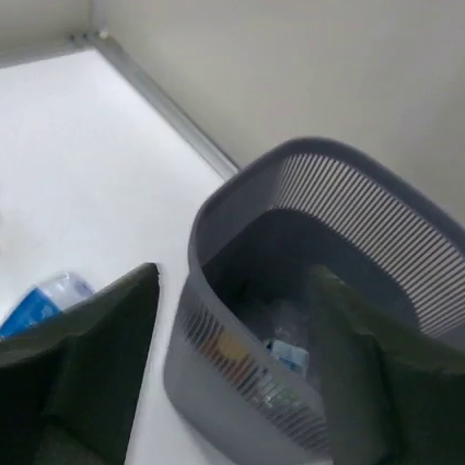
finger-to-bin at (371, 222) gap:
34.5 cm
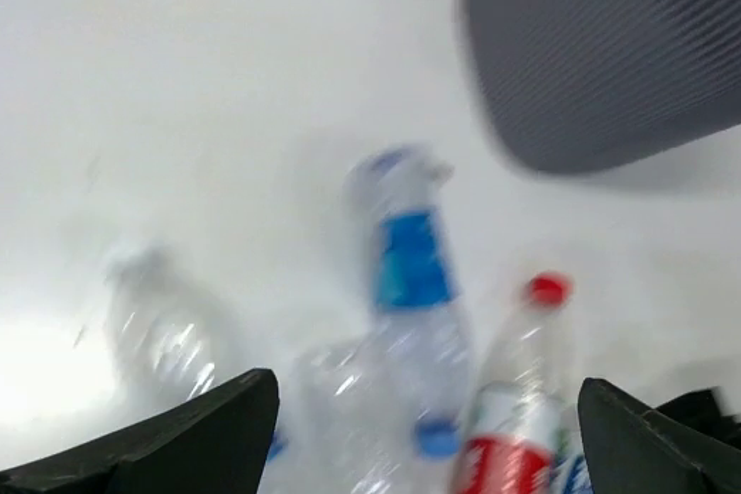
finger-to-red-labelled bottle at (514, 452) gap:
25.9 cm
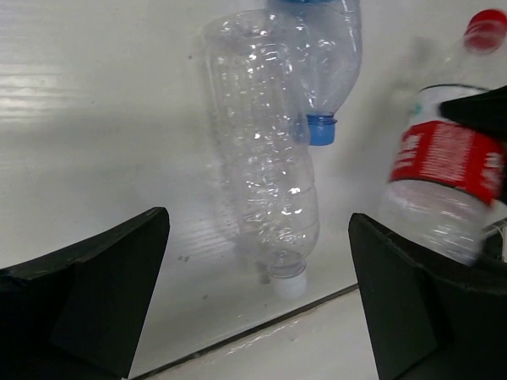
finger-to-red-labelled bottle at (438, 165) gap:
14.4 cm
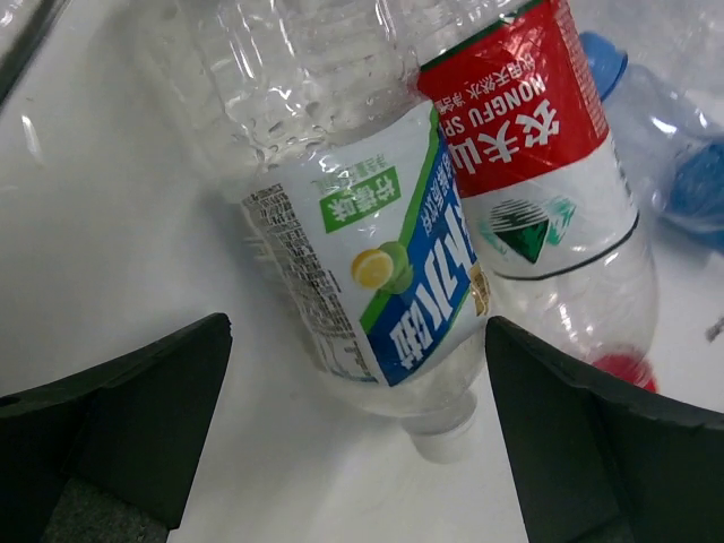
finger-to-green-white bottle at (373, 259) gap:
3.6 cm
